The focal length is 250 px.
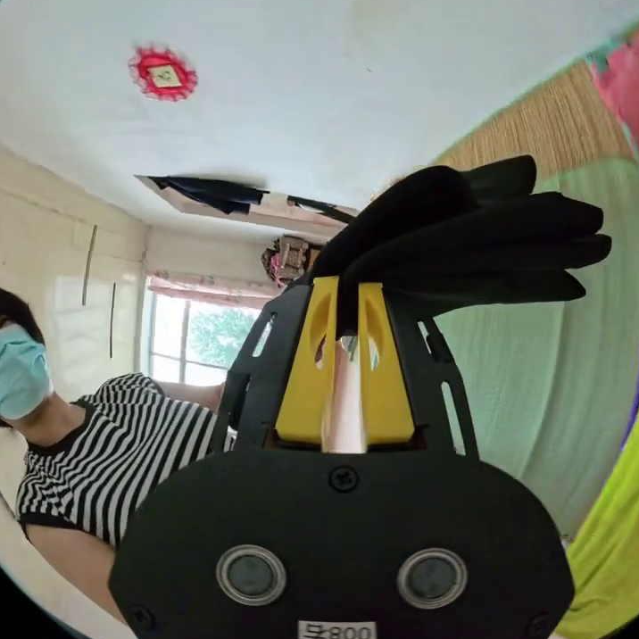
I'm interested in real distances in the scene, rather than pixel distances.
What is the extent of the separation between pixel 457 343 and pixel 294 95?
0.979 metres

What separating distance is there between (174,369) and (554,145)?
567.2 centimetres

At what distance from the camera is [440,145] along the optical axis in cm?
78.9

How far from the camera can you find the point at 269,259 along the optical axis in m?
3.585

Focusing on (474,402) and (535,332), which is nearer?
(535,332)

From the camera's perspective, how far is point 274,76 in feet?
1.665

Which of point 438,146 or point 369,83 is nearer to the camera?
point 369,83

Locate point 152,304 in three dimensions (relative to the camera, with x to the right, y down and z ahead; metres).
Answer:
(-3.218, -0.196, 4.298)

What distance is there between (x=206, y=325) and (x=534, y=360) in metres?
4.749

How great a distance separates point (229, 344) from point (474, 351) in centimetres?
443.6

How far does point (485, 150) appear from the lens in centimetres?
59.9

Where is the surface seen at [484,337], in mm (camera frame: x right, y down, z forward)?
(481, 66, 645)

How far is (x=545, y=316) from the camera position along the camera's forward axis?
439mm

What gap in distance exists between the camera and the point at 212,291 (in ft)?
13.504

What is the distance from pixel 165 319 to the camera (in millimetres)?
4389

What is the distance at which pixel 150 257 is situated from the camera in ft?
13.085

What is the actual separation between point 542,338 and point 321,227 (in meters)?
2.866

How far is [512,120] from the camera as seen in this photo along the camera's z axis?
458 millimetres

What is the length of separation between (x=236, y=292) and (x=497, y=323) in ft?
13.219

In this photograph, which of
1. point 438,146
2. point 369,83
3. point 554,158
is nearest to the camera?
point 554,158

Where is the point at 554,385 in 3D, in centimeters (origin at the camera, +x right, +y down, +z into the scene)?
(52.0, 16.9, 40.3)

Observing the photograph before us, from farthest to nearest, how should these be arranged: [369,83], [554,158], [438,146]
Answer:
[438,146] > [369,83] > [554,158]
